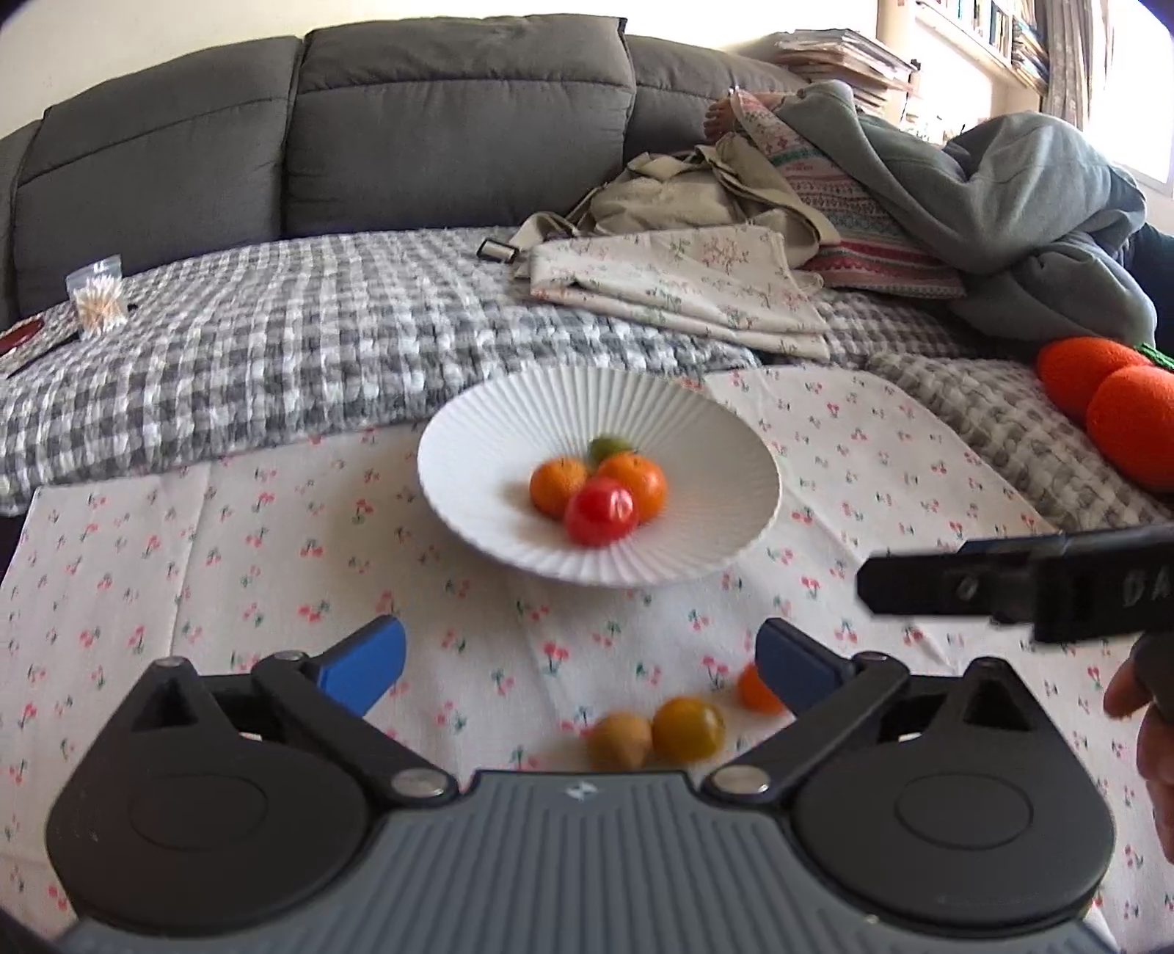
Prompt: Is the red tomato at pixel (x=601, y=514) under 2.9 inches wide?
A. Yes
B. No
Response: A

Prompt: Which horizontal direction does the cherry-print cloth at pixel (x=221, y=564) take toward the small orange fruit at pixel (x=560, y=478) in this image, right or left?
A. right
B. left
Response: A

Prompt: The cherry-print cloth at pixel (x=221, y=564) is the destination. Which way should the red tomato at pixel (x=601, y=514) be pushed: left or right?
A. left
B. right
Response: A

Prompt: Tell me whether the white ribbed bowl at pixel (x=483, y=448) is left or right of the cherry-print cloth at pixel (x=221, y=564) in the image.
A. left
B. right
Response: B

